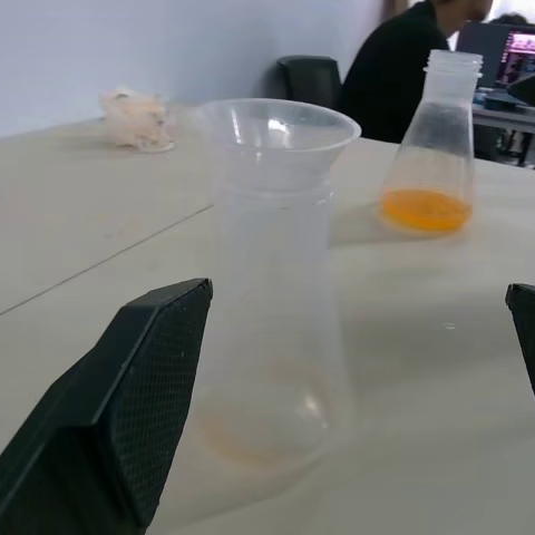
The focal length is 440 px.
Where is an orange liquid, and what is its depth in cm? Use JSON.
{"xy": [415, 208], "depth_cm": 43.7}
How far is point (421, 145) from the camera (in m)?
0.43
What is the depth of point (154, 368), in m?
0.07
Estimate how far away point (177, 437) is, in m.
0.08
